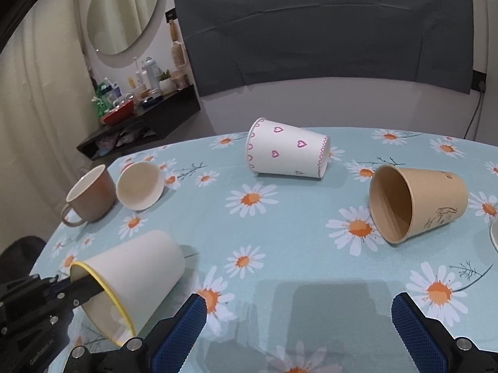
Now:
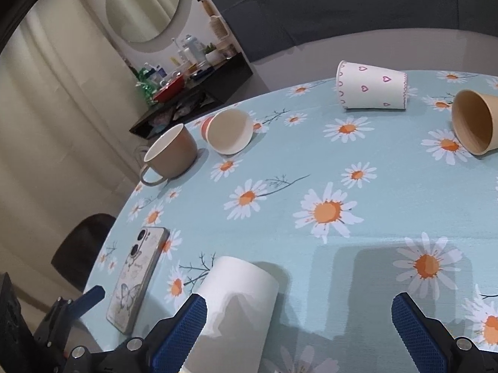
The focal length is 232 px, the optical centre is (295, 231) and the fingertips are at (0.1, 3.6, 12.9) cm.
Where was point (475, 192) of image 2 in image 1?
[377, 292]
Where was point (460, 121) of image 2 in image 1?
[380, 198]
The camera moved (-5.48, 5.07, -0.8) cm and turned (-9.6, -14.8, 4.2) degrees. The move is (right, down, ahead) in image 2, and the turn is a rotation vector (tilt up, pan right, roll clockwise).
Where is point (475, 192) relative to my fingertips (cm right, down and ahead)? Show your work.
Same point in image 1: (377, 292)
Lens distortion: too large to triangulate
Depth ≈ 16.5 cm
Right of the camera ≈ 16.6 cm
Down from the camera ≈ -3.6 cm
Offset = (right, down, depth) - fingertips = (16.6, -3.6, 16.5) - (0.1, 3.6, 12.9) = (16.5, -7.2, 3.6) cm
Would closing now pinch that exact spot? no
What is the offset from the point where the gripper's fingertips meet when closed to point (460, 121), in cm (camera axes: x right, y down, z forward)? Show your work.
Same point in image 1: (380, 198)
Lens distortion: too large to triangulate
Depth ≈ 19.3 cm
Right of the camera ≈ 19.0 cm
Down from the camera ≈ -12.7 cm
Offset = (right, down, depth) - fingertips = (19.0, -12.7, 19.3) - (0.1, 3.6, 12.9) = (18.9, -16.3, 6.4) cm
Would closing now pinch that exact spot? no
